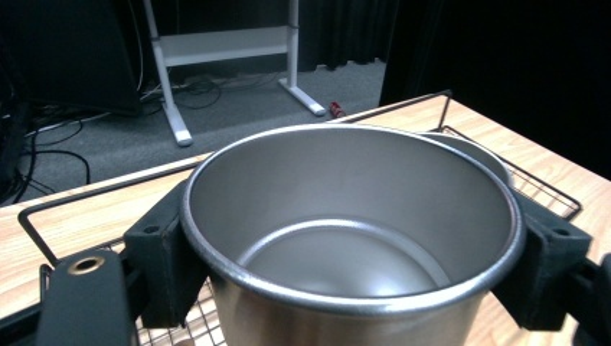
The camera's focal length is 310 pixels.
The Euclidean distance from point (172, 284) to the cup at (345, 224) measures 3 inches.
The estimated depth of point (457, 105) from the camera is 22 inches.
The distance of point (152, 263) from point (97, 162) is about 61 inches.
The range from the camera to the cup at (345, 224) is 5 inches.
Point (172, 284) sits 3 inches from the camera.
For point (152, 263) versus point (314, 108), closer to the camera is point (152, 263).
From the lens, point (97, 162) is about 53 inches away.
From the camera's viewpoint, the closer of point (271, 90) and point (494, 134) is point (494, 134).
